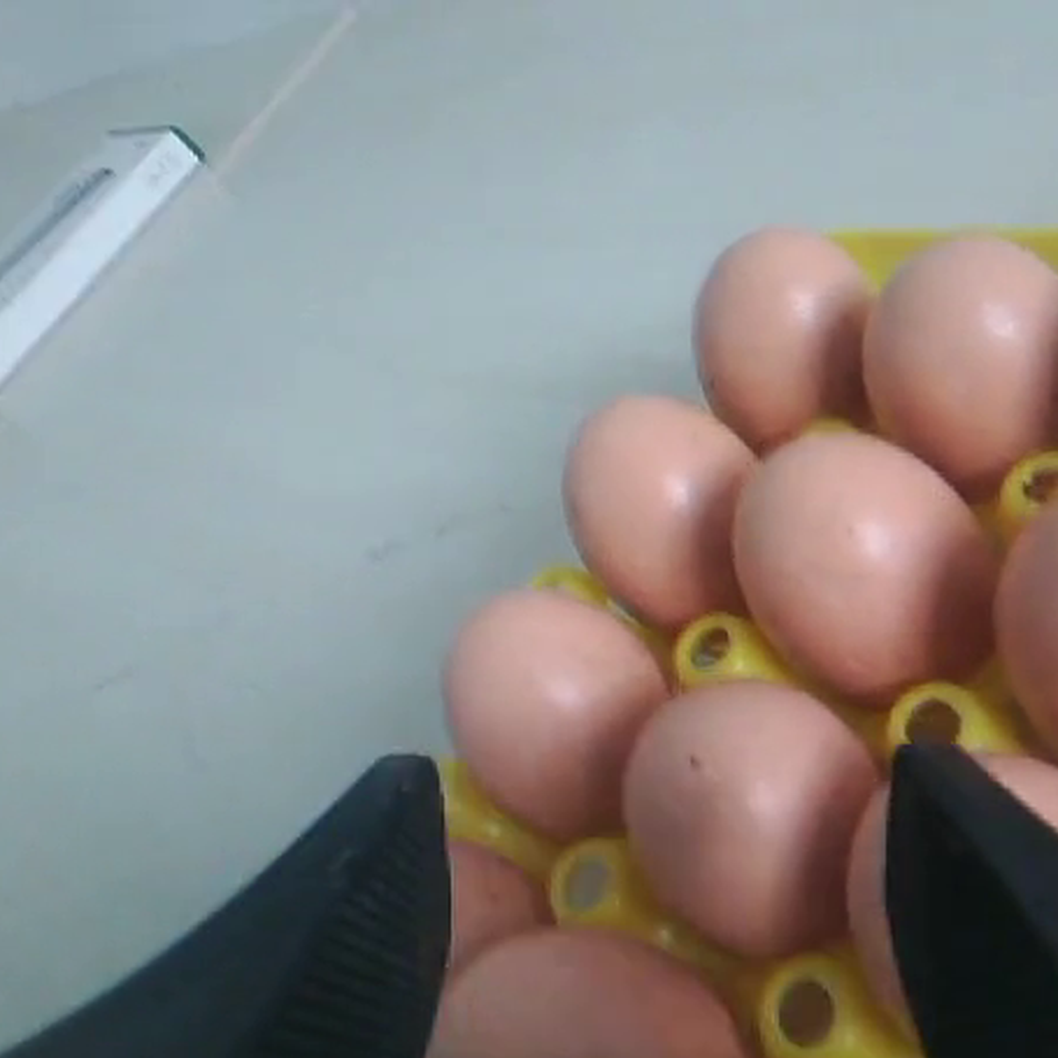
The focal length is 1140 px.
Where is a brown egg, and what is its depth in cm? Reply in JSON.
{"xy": [749, 780], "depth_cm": 17.2}
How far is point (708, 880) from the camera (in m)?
0.174
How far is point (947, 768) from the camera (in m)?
0.108
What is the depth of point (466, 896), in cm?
20.2
